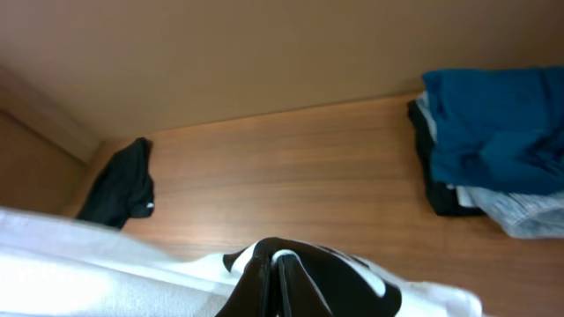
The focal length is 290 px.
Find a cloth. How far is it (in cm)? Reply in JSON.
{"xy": [496, 106], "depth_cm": 46.0}
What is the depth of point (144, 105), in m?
0.865
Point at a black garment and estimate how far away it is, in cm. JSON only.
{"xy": [120, 198], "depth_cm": 81.5}
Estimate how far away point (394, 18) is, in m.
0.524
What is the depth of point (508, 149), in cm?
42.1
